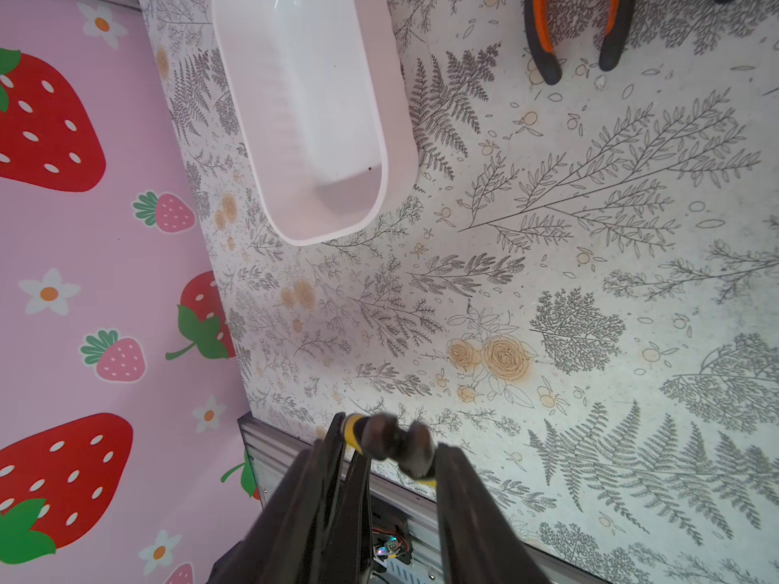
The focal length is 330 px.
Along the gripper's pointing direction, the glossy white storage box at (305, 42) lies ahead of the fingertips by thirteen inches.
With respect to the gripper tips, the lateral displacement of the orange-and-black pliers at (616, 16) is five inches right.
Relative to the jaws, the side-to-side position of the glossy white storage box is three inches left.
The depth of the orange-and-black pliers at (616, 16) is seven inches.
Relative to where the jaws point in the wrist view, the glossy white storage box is five inches up.
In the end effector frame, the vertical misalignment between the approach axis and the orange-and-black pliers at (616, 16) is five inches up.
